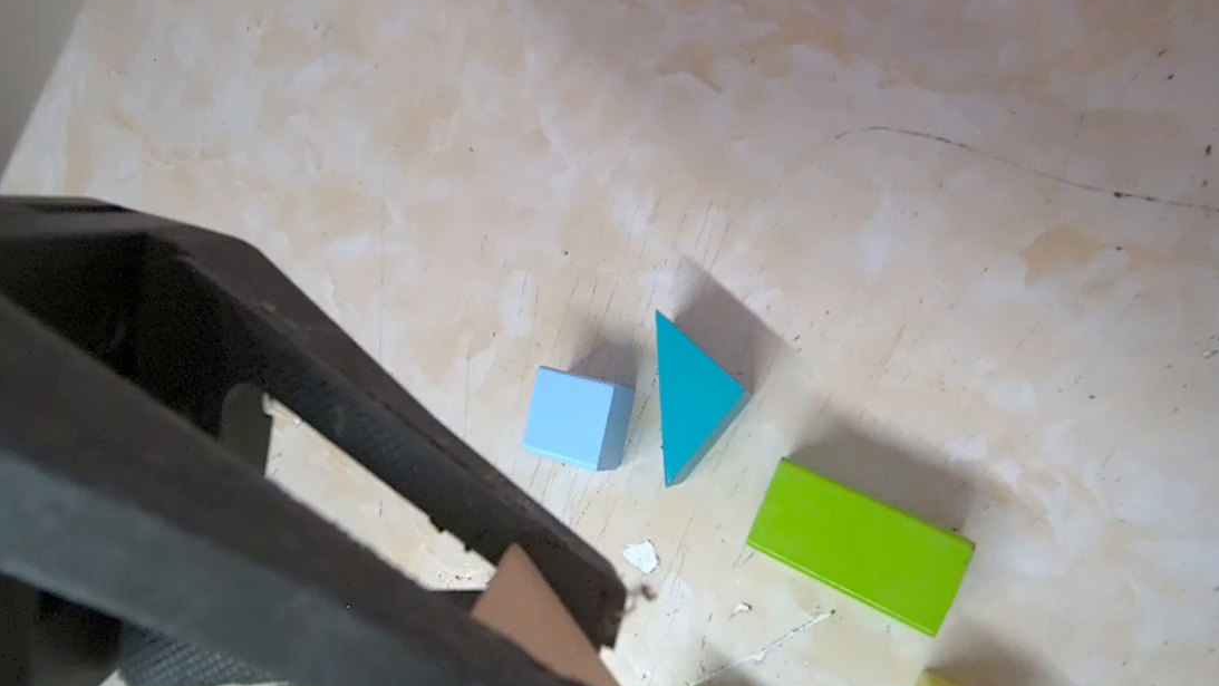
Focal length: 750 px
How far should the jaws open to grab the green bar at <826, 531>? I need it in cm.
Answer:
2.8 centimetres
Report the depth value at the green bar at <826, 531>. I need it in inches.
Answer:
9.3 inches
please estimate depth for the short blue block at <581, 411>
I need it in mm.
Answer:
267 millimetres
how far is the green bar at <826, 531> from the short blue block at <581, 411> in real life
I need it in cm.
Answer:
9.0 centimetres
